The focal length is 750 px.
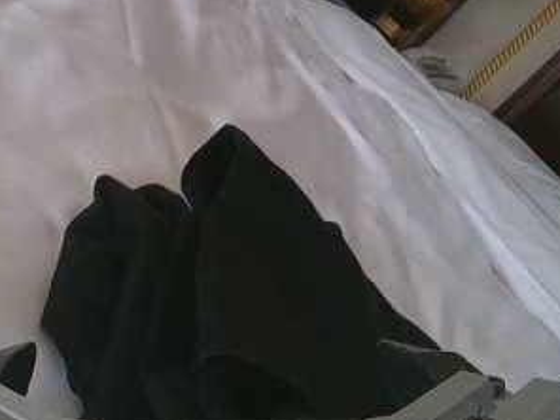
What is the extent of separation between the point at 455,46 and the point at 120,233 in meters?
2.70

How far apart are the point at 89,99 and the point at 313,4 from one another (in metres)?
1.32

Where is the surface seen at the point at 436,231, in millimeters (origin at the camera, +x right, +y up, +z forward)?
(169, -23, 863)

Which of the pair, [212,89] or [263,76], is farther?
[263,76]

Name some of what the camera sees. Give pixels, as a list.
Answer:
- black fabric [222, 290]

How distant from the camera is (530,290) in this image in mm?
949

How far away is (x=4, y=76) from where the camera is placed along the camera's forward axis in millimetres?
381

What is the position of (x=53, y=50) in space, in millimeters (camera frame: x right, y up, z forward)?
(-137, 97, 438)

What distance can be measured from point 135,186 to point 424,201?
1.903 ft

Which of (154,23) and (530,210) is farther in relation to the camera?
(530,210)

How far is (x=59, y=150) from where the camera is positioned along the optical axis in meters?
0.36

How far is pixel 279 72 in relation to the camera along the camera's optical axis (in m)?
0.88

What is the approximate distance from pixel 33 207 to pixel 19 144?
46 mm

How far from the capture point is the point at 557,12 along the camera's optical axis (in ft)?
8.46

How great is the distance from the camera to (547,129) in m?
2.39

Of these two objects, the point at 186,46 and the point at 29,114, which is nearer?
the point at 29,114

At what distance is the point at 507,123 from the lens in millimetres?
2454

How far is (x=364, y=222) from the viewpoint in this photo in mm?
715
